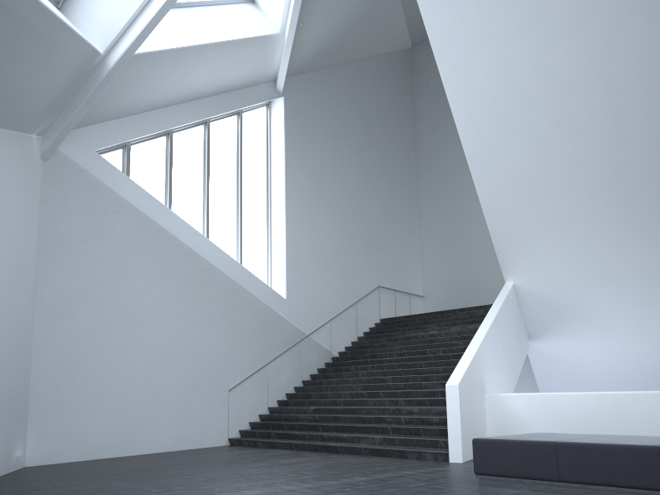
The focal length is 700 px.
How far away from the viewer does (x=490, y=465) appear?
330 inches

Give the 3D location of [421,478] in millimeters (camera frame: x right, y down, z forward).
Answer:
(1236, 3118, 9379)

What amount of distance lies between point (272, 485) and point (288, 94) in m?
13.8

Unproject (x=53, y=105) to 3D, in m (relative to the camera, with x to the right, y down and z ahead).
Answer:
(-4.79, -2.46, 12.15)

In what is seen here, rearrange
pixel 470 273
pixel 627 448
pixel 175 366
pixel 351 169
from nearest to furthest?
pixel 627 448, pixel 175 366, pixel 351 169, pixel 470 273

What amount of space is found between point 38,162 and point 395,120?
15.7 meters

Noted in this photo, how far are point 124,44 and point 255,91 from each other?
7.25 m

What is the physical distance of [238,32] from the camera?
15.9 metres

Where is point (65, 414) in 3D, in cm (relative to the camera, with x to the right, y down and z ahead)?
(-488, 310, 1282)

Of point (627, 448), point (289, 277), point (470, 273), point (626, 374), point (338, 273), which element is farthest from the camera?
point (470, 273)

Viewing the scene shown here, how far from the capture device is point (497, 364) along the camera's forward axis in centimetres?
1443

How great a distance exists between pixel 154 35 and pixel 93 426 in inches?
301

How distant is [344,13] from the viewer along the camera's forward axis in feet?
63.1

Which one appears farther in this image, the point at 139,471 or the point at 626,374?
the point at 626,374

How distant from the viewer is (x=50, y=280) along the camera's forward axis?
12.9 m

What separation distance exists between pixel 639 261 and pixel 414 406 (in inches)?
211

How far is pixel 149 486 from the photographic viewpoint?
9034 millimetres

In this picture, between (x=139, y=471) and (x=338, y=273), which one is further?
(x=338, y=273)

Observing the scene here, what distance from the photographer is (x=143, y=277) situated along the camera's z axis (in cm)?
1484

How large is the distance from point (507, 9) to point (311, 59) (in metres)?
9.89

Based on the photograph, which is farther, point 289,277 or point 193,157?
point 289,277

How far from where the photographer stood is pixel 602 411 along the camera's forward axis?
11.4 metres

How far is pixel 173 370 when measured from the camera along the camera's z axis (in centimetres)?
1519
